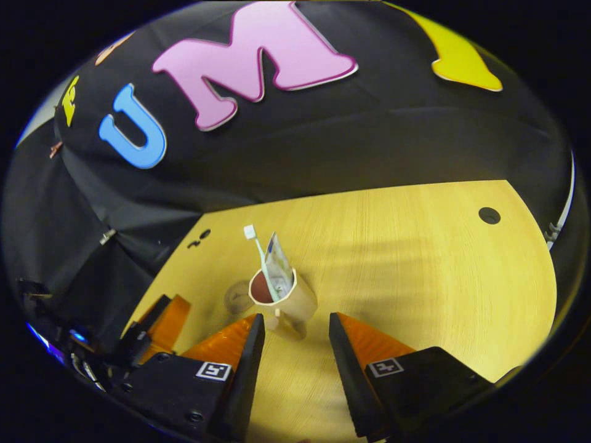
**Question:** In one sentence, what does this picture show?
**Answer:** It shows a wide-angle view of a gripper in front of a beige cup that holds a toothbrush and a tube-like item on a light wooden table.

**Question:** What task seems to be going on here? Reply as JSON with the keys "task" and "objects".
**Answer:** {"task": "handling a cup of toothbrushing items with a gripper, though the exact step is unclear", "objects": ["cup", "toothbrush", "tube-like item"]}

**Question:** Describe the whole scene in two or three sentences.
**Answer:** A light wood-coloured table stands in front of a black cloth backdrop decorated with large colourful letters, including a blue U and a pink M. On the table is a beige cup with a handle, holding a toothbrush and what looks like a toothpaste tube. Black and orange gripper fingers reach in from the bottom of the view.

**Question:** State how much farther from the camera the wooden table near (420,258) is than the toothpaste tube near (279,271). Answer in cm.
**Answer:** 4cm

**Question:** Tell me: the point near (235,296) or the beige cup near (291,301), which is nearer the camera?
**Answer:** the beige cup

